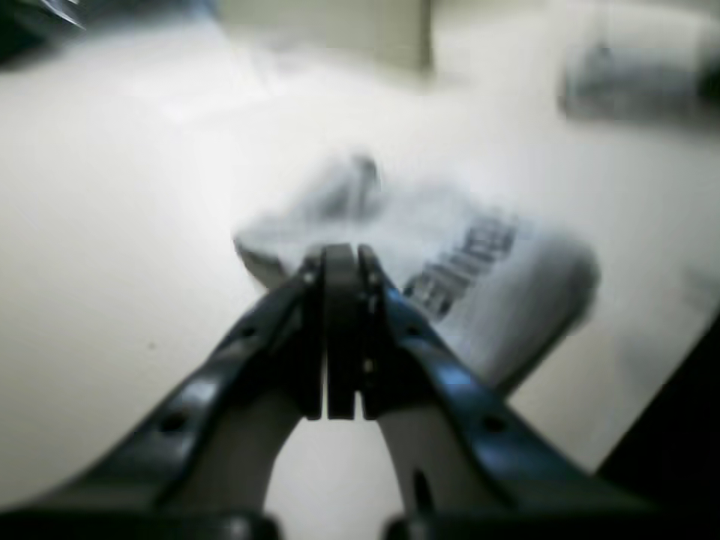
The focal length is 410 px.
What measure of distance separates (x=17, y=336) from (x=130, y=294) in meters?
0.080

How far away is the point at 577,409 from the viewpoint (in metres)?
0.235

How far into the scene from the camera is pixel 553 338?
26.7 centimetres

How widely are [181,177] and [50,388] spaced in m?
0.270

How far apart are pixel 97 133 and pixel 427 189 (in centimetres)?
46.8

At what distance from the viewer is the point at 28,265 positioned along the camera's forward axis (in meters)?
0.345

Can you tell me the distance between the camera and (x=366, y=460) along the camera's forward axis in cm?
20.8

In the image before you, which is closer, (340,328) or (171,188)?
(340,328)

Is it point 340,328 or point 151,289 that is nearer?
point 340,328

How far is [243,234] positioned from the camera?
1.162ft

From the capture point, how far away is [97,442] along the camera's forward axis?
0.218 meters

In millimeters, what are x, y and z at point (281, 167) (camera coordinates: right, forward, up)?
(-88, 452, 114)

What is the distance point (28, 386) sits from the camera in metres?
0.247

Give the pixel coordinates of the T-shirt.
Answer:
(507,301)

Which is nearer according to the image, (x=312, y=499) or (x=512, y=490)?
(x=512, y=490)

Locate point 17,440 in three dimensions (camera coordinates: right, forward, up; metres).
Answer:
(-0.196, 0.218, -0.098)

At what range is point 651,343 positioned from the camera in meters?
0.266

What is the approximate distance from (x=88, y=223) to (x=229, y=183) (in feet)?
0.475
